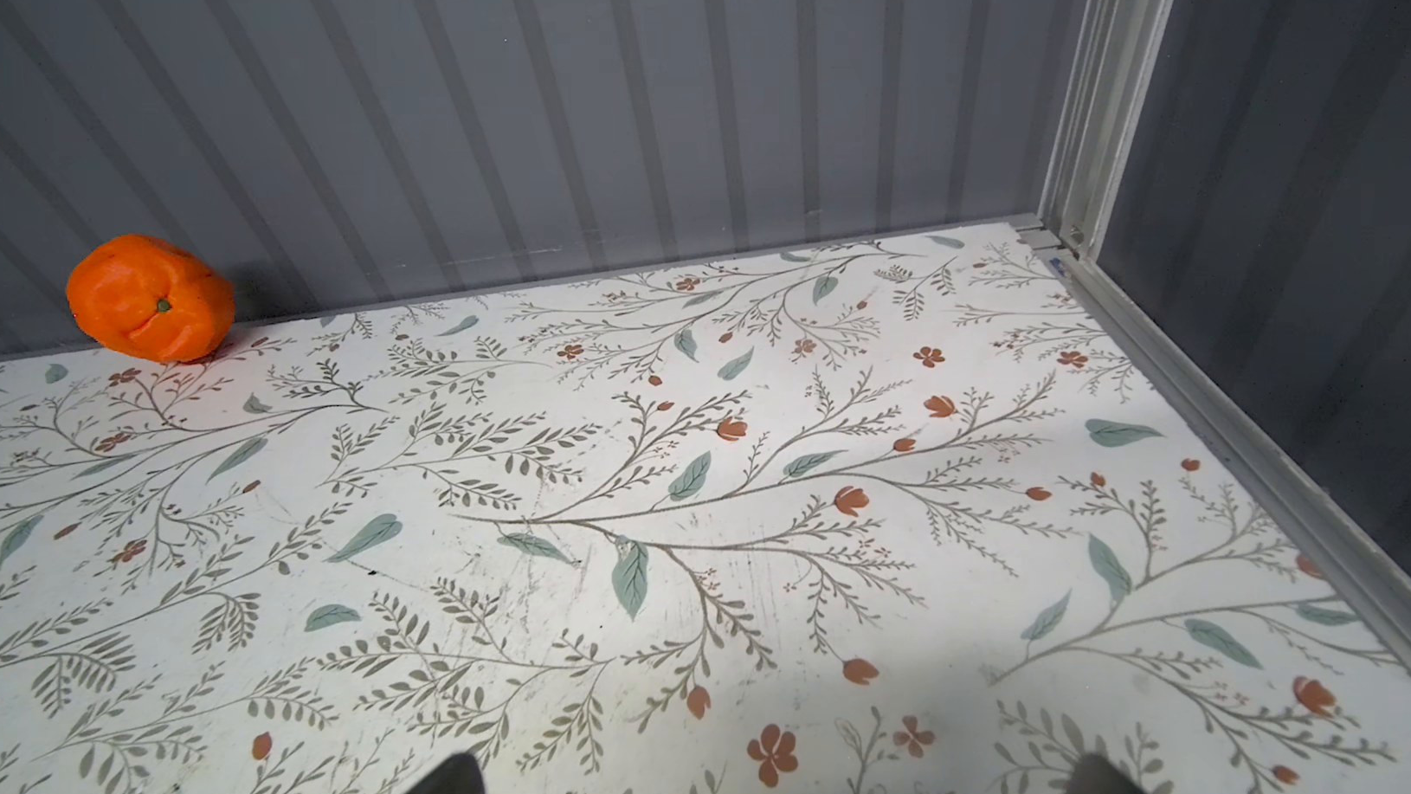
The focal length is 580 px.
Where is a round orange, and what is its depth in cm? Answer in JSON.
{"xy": [151, 300], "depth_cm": 34.5}
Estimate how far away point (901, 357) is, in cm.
32.5
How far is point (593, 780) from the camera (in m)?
0.190
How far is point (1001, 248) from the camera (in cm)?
39.6
